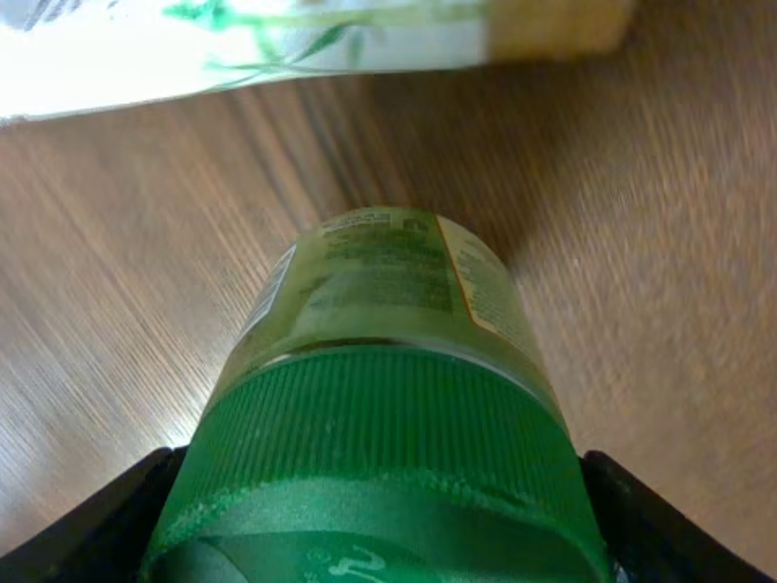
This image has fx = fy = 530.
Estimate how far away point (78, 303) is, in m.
0.186
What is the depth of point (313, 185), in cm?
15.8
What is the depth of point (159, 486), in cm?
7.7
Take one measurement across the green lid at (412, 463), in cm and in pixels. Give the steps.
Physical size ≈ 5.5 cm
Endpoints: (183, 463), (577, 463)
Size in the image = 577 - 183 = 394 px
